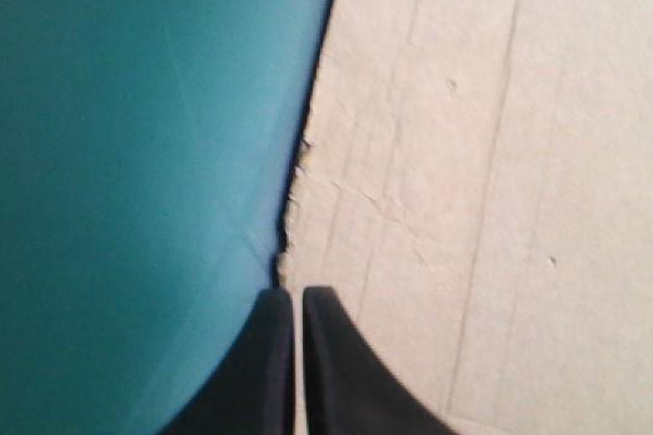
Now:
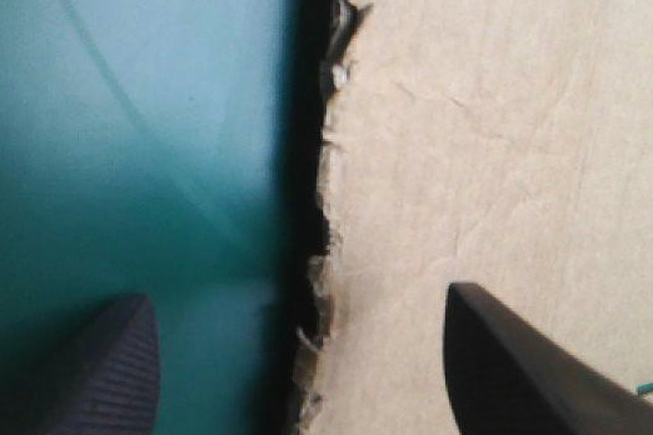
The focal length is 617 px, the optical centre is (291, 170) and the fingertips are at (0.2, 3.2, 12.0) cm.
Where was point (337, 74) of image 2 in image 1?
[297, 170]
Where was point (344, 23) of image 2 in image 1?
[303, 150]
